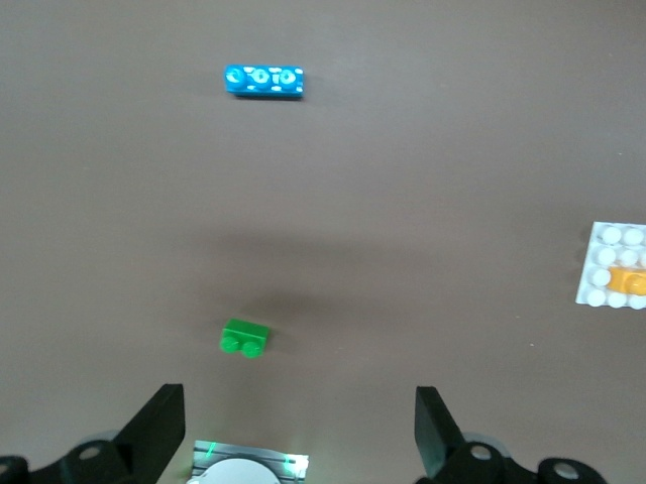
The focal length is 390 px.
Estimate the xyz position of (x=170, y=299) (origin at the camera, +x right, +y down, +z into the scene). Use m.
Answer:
(-0.240, 0.082, 0.599)

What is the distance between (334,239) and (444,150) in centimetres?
19.8

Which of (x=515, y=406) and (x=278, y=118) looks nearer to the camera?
(x=278, y=118)

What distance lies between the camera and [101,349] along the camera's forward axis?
2.042 feet

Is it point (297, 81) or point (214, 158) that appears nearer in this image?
point (297, 81)

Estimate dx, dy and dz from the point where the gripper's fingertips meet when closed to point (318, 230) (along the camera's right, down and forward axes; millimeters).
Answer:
(-1, -85, 406)

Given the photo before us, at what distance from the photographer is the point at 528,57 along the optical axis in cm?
50.9

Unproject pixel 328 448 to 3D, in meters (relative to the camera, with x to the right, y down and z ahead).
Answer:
(0.004, 0.346, 0.667)

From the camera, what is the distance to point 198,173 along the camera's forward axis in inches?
21.69

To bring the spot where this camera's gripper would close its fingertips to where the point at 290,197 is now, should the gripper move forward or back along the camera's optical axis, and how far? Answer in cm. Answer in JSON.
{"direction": "forward", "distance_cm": 39.4}

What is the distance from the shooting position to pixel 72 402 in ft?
2.13

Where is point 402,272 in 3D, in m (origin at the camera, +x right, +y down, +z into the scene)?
(0.114, 0.039, 0.585)

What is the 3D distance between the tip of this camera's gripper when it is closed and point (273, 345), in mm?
469

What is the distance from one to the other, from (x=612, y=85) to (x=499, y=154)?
0.17m

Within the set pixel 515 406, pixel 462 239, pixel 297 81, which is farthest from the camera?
pixel 515 406

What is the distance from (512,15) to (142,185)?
1.787 feet

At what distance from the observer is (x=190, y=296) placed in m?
0.60

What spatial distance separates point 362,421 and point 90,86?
64.9 centimetres

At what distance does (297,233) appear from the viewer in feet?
1.87

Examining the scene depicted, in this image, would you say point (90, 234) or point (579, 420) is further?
point (579, 420)

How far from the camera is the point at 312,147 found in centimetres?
54.0

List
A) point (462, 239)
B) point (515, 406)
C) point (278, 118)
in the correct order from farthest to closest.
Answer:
point (515, 406) > point (462, 239) > point (278, 118)

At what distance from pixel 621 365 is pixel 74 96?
911mm

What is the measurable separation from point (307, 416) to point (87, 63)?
2.022 ft

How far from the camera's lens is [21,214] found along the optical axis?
56.7 centimetres

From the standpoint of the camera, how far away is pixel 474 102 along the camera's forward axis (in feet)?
1.72

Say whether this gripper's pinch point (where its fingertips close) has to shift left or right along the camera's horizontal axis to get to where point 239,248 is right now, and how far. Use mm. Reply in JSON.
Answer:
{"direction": "left", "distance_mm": 117}
